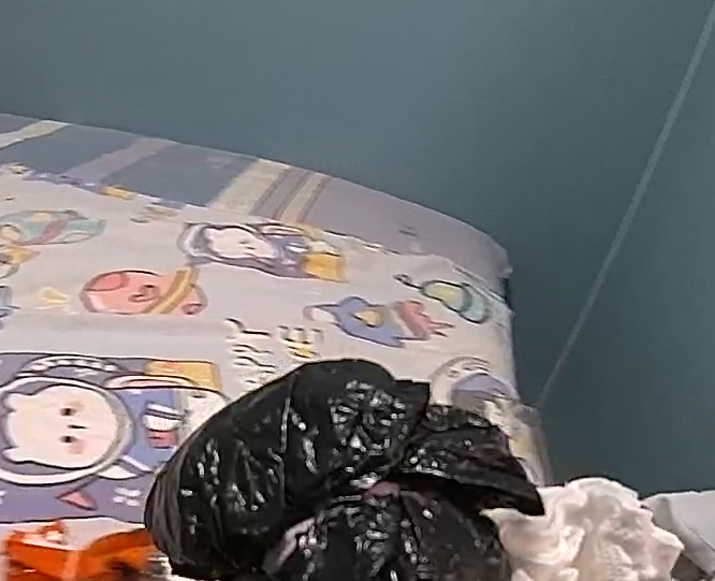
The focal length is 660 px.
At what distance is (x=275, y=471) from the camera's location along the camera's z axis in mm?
112

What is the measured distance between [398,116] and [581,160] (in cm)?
49.0

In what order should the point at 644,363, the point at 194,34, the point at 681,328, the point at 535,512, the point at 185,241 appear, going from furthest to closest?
the point at 194,34, the point at 644,363, the point at 681,328, the point at 185,241, the point at 535,512

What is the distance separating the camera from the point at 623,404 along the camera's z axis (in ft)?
4.347

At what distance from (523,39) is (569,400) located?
0.967m

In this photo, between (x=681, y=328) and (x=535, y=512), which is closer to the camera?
(x=535, y=512)

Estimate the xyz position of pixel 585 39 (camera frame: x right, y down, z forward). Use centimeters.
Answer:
(56.7, -69.3, 158.4)

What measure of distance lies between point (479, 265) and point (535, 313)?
1.735 ft

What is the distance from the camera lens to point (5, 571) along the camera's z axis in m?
0.352

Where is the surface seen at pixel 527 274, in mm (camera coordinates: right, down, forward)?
(468, -56, 1805)

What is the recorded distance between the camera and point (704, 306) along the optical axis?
1.118 metres

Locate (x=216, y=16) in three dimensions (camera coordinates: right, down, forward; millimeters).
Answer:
(-382, -770, 1681)

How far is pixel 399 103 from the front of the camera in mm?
1707

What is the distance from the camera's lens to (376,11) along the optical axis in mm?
1636

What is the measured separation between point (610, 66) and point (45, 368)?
5.020ft

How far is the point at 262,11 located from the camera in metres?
1.666

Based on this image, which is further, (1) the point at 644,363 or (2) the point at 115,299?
(1) the point at 644,363

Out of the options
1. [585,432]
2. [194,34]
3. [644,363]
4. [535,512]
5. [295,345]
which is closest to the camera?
[535,512]

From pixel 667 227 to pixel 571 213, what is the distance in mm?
335

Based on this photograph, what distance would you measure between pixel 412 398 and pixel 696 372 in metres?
1.117

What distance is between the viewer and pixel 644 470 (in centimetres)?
111.5

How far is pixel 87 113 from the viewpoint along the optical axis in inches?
70.75

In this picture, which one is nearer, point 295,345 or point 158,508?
point 158,508
